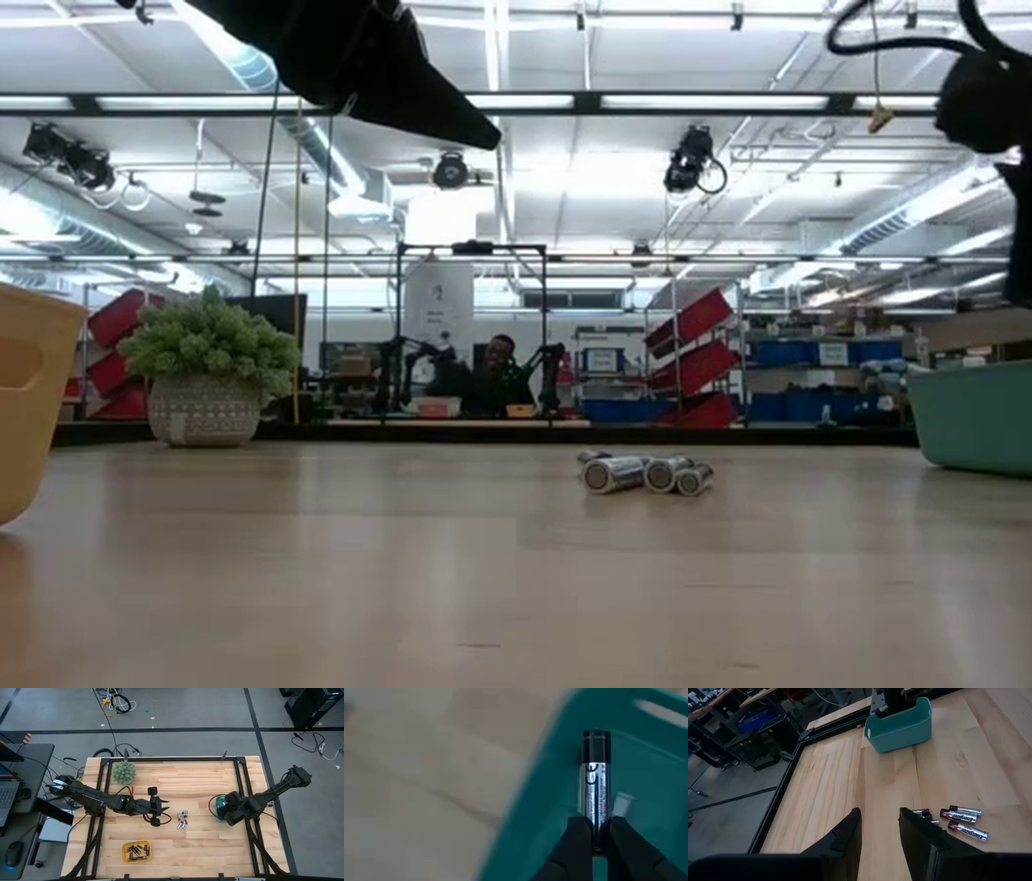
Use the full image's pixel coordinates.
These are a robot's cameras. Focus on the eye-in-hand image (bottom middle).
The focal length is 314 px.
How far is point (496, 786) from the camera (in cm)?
21.8
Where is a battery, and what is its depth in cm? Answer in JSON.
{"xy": [593, 818], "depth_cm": 10.0}
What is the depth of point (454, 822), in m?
0.218
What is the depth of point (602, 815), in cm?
10.0
